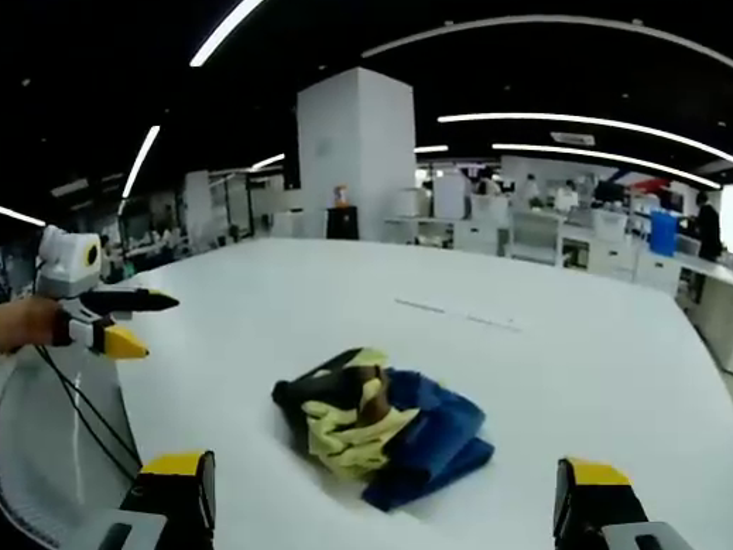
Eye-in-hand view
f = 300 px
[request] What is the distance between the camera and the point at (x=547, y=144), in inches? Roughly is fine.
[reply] 208 inches
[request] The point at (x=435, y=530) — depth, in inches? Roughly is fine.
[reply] 7 inches
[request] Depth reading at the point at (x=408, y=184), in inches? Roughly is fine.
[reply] 141 inches
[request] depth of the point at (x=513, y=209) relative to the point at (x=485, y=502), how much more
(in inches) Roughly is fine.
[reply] 78 inches
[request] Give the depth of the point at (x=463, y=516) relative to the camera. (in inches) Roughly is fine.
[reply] 7 inches
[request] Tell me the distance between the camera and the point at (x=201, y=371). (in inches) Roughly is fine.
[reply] 17 inches
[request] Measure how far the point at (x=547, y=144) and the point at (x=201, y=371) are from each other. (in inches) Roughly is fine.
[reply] 281 inches
